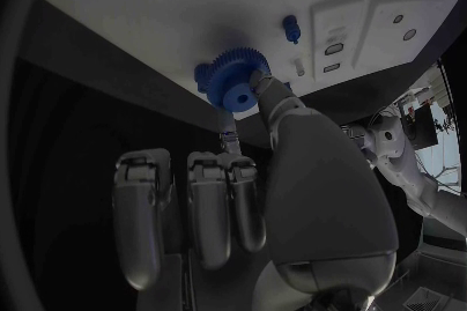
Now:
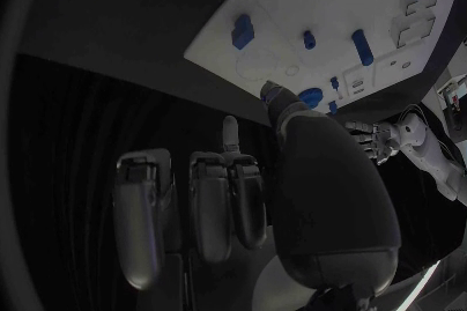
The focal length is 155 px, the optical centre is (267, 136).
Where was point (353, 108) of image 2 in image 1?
[317, 101]
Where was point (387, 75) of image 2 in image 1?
[379, 47]
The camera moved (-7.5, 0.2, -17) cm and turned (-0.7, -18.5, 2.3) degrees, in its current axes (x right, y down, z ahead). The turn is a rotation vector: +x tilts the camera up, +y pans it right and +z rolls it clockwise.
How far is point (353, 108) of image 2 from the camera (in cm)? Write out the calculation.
In image 1: (317, 101)
Lens distortion: too large to triangulate
Depth by eye ≈ 46.6 cm
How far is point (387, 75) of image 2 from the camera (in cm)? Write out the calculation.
In image 1: (379, 47)
Lens distortion: too large to triangulate
Depth by eye ≈ 28.2 cm
